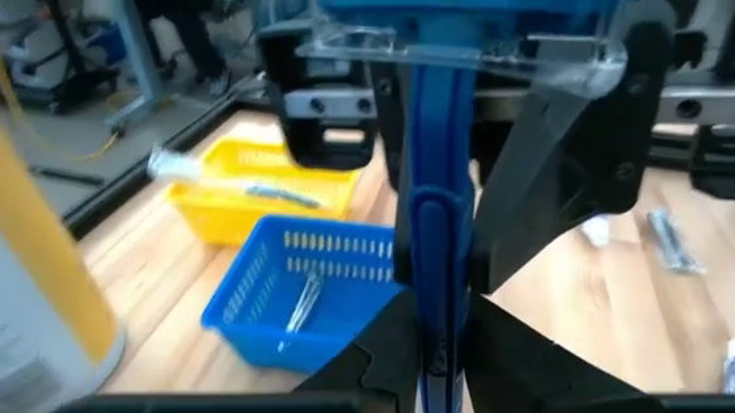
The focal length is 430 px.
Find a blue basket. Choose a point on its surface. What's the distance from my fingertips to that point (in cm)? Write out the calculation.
Where the fingertips would meet: pixel (440, 314), depth ≈ 11.0 cm
Blue basket: pixel (295, 247), depth ≈ 34.6 cm
Ahead = object depth − fingertip depth = 34.6 − 11.0 = 23.6 cm
Right of the fingertips ≈ -9.7 cm
Down from the fingertips ≈ -1.3 cm
Straight-line distance = √(ahead² + right² + down²) = √(23.6² + (-9.7)² + (-1.3)²) = 25.5 cm
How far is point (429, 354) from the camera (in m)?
0.088
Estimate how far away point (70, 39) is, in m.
2.450
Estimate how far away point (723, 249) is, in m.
0.422
